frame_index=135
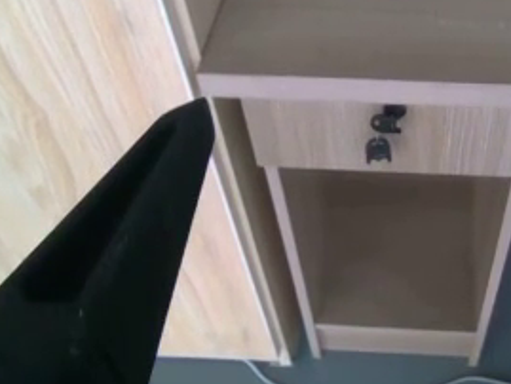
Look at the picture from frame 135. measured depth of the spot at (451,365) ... 98.1 cm.
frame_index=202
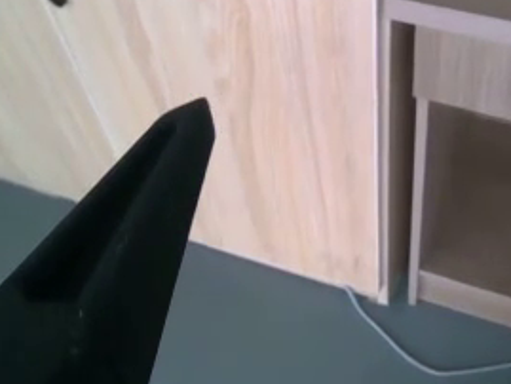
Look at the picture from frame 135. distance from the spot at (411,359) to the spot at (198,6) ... 70.2 cm.
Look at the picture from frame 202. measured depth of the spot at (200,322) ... 110.3 cm.
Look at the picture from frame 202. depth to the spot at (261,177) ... 87.2 cm.
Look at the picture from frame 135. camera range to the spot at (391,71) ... 50.3 cm.
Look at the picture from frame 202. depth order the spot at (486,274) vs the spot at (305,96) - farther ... The spot at (486,274).
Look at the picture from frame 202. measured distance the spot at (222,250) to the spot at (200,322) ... 12.6 cm.
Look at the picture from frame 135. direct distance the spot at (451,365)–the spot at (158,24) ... 74.3 cm.
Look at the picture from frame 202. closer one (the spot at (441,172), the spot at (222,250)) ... The spot at (441,172).
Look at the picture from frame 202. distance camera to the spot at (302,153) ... 79.0 cm.
